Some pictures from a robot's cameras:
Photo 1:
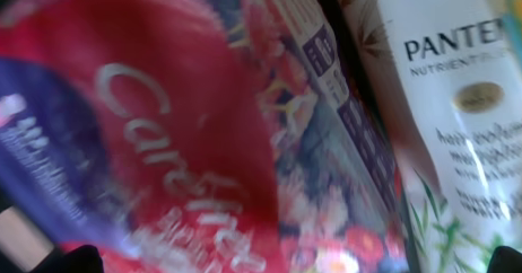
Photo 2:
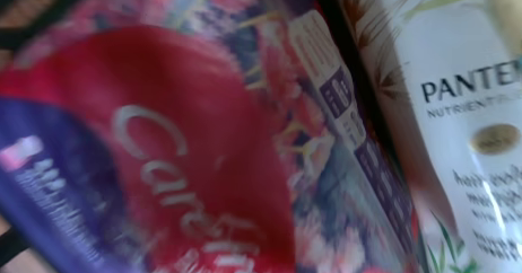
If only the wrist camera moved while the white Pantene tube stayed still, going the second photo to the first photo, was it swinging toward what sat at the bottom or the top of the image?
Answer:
the bottom
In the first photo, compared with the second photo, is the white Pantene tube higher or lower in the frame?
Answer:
higher
